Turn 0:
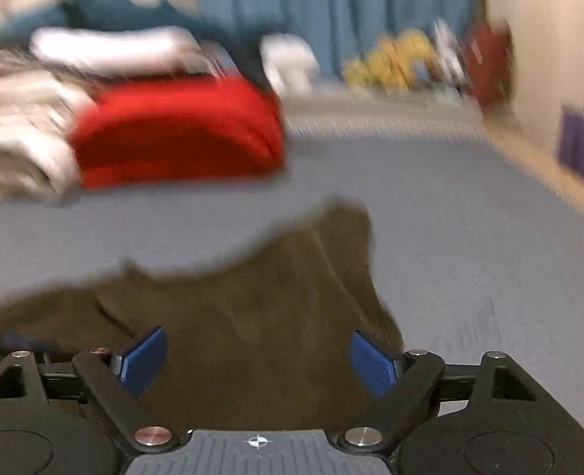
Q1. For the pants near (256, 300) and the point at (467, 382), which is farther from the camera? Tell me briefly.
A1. The pants near (256, 300) is deeper.

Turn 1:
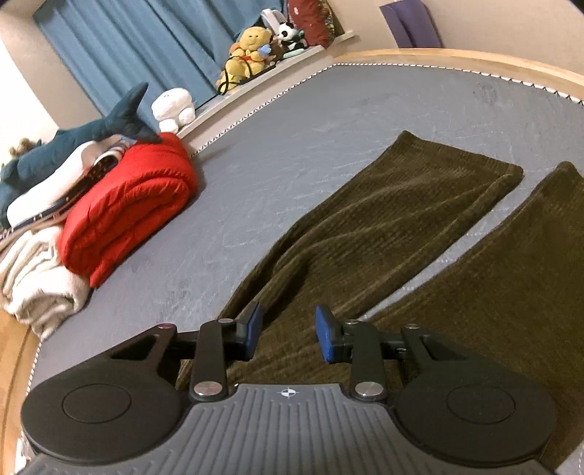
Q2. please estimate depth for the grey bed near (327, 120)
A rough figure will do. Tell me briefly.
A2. Somewhere near 70 centimetres.

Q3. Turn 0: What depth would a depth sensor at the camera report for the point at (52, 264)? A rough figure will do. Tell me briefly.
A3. Approximately 59 centimetres.

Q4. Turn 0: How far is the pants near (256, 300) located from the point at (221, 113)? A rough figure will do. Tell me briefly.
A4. Roughly 54 centimetres in a straight line.

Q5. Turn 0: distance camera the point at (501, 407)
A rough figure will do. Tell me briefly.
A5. Its depth is about 6 centimetres.

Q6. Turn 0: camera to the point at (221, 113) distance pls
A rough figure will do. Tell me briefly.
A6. It's roughly 81 centimetres from the lens.

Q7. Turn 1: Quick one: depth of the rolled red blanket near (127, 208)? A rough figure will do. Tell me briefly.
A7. I'd estimate 74 centimetres.

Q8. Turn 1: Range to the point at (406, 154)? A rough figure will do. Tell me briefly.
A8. It's roughly 40 centimetres from the lens.

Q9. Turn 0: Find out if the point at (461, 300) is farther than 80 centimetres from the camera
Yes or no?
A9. No.

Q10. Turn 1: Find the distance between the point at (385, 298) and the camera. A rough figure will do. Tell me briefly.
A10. Close to 28 centimetres.

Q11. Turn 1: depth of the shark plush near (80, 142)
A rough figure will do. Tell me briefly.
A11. The camera is 74 centimetres from the shark plush near (80, 142).

